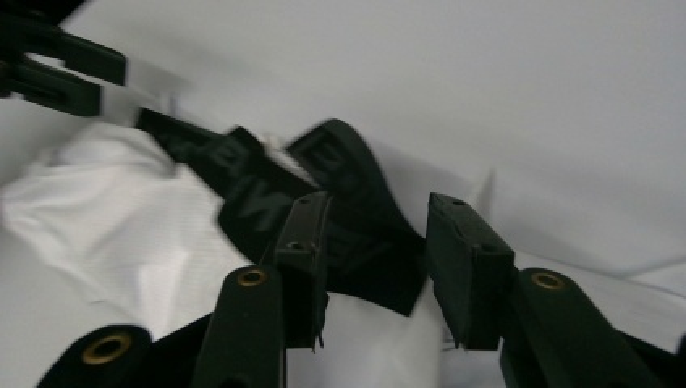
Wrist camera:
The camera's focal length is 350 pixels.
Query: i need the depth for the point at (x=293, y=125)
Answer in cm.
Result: I'd estimate 24.1 centimetres.
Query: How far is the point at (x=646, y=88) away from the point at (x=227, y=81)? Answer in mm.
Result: About 275 millimetres.
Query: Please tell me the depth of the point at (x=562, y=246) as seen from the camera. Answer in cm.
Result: I'd estimate 16.6 centimetres.
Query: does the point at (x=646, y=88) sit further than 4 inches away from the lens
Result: yes
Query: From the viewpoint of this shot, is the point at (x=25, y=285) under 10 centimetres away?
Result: no
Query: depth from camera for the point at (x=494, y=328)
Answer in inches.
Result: Its depth is about 2.9 inches.
